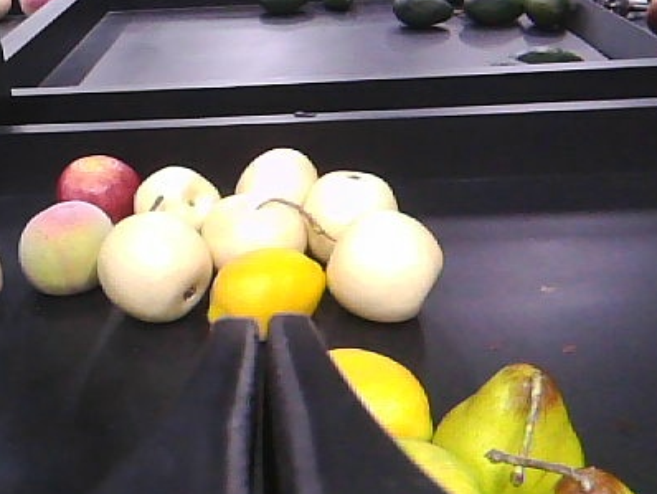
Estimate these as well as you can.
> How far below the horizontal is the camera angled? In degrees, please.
30 degrees
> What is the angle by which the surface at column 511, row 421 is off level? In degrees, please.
39 degrees
